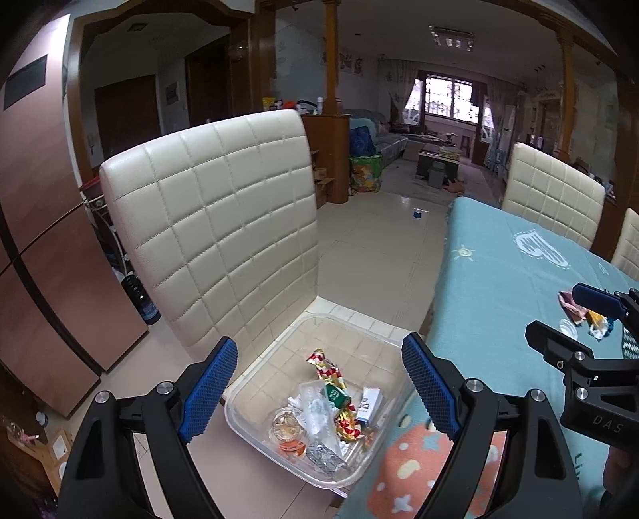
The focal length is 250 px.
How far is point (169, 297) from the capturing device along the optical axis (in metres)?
0.30

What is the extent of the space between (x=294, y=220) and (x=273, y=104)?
2.26 m

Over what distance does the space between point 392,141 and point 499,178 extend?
234.5cm

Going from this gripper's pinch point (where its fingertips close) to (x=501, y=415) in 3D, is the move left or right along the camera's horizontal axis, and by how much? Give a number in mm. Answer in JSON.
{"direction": "right", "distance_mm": 61}

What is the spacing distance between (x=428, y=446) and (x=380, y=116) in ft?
18.58

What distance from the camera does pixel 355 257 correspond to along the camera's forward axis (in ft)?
5.32

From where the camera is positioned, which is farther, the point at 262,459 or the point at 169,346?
the point at 169,346

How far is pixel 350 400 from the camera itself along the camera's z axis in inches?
16.11

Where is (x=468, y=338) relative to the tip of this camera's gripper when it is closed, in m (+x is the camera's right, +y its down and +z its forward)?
(0.161, 0.038, 0.093)

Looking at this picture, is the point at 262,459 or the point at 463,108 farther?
the point at 463,108

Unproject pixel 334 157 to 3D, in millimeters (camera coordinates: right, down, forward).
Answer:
(129, -1014, 2015)

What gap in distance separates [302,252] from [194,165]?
311 millimetres

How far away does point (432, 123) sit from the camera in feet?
14.60

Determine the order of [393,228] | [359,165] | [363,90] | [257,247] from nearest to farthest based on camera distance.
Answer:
[257,247] < [393,228] < [359,165] < [363,90]

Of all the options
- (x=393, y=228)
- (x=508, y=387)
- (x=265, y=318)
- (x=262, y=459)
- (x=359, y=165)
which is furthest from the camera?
(x=359, y=165)

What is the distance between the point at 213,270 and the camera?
364 mm

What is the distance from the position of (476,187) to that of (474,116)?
259.1cm

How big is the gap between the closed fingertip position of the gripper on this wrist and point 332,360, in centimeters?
38.4

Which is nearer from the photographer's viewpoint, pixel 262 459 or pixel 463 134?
pixel 262 459

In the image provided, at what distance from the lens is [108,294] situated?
0.83 metres

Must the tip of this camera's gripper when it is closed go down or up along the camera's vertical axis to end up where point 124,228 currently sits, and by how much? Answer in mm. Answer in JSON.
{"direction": "up", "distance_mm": 87}

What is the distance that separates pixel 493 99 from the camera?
10.531 ft

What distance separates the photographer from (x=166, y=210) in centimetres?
26.9

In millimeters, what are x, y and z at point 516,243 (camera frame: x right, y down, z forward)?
(392, -55, 373)

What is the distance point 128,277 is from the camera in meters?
1.14

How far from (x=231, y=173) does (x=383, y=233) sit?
1.63m

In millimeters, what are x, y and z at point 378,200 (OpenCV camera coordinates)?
(595, -719, 2366)
